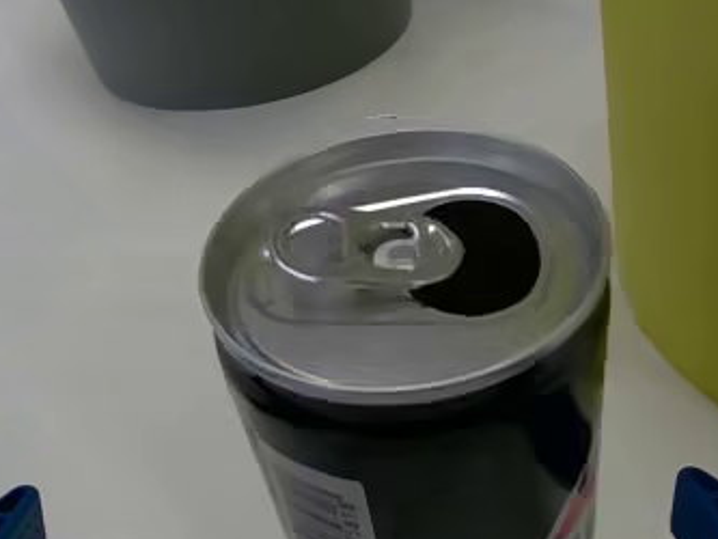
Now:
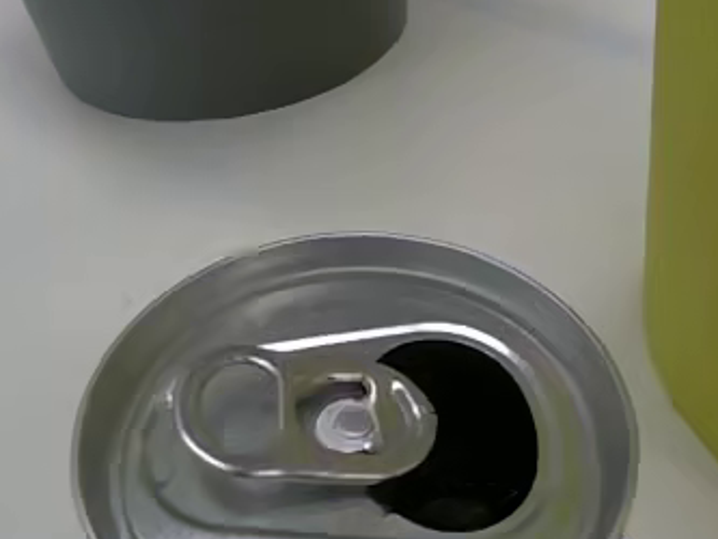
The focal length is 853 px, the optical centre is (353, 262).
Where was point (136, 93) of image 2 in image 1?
[165, 86]
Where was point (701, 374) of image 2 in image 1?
[660, 295]
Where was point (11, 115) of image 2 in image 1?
[53, 111]
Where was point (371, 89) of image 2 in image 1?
[379, 75]
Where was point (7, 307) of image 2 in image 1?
[52, 271]
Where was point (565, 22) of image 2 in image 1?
[560, 8]
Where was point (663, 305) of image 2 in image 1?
[627, 238]
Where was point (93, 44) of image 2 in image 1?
[125, 42]
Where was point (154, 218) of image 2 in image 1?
[181, 193]
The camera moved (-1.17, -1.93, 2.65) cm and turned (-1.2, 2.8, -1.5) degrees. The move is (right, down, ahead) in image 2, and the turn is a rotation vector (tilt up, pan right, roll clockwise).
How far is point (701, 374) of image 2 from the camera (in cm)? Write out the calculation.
Same point in image 1: (660, 295)
Lens distortion: small
Without the rotation = (660, 295) rotated by (1.2, -2.8, 1.5) degrees = (613, 284)
Parallax in y = 284 - 374 = -90 px
Pixels from centre = 284 - 262 = 22 px
Depth = (focal length * move down - pixels from centre * move ahead) / parallax = (853 * (-1.93) - 22 * 2.65) / (-90) = (-1646.29 - 58.3) / (-90) = -1704.59 / (-90) = 18.9 cm
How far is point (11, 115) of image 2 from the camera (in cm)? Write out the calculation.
Same point in image 1: (53, 111)
Lens distortion: small
Without the rotation = (53, 111) rotated by (1.2, -2.8, 1.5) degrees = (8, 81)
Parallax in y = 81 - 115 = -34 px
Pixels from centre = 81 - 262 = -181 px
Depth = (focal length * move down - pixels from centre * move ahead) / parallax = (853 * (-1.93) - (-181) * 2.65) / (-34) = (-1646.29 - (-479.65)) / (-34) = -1166.64 / (-34) = 34.3 cm
